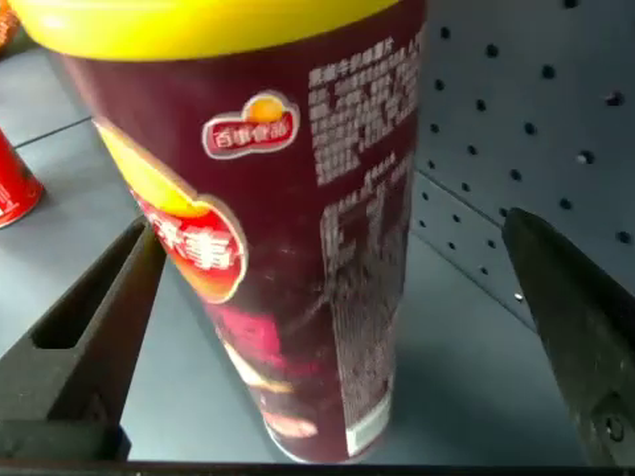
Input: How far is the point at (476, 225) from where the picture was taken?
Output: The point at (476, 225) is at a depth of 25.0 cm.
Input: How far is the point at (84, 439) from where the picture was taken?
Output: The point at (84, 439) is at a depth of 6.4 cm.
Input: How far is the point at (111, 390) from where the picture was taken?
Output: The point at (111, 390) is at a depth of 9.0 cm.
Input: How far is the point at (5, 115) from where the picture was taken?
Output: The point at (5, 115) is at a depth of 44.6 cm.
